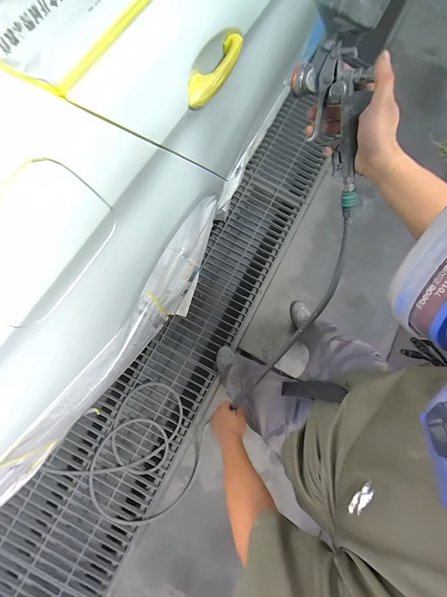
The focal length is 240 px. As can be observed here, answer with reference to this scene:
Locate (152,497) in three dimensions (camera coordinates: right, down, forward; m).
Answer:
(-0.340, 0.943, 1.160)

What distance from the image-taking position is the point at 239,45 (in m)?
0.51

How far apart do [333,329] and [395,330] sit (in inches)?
28.24

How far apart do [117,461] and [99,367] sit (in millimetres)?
825

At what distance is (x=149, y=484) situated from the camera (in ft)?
3.84

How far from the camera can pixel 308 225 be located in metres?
1.54

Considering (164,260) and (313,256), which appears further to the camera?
(313,256)

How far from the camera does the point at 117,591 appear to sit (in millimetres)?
1098

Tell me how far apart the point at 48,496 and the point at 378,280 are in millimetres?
2029

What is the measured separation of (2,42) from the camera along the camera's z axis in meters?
0.28

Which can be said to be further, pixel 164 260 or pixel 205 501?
pixel 205 501

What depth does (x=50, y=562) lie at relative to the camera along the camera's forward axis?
43.46 inches

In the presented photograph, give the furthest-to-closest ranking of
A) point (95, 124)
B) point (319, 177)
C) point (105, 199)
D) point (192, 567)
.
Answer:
point (319, 177) → point (192, 567) → point (105, 199) → point (95, 124)

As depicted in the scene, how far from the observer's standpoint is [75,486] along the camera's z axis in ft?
3.79

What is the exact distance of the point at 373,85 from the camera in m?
0.33

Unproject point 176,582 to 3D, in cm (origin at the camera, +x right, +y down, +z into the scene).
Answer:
(-21.0, 126.8, 110.2)

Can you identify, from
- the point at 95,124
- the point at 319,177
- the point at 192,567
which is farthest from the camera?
the point at 319,177

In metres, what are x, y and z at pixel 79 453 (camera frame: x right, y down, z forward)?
(-0.695, 0.743, 1.171)

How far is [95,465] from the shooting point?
1165 mm

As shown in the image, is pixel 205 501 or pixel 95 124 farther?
pixel 205 501

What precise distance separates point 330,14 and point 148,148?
1.069ft

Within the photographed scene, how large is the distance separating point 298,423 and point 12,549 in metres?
1.52

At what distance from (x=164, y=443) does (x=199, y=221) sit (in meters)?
1.07
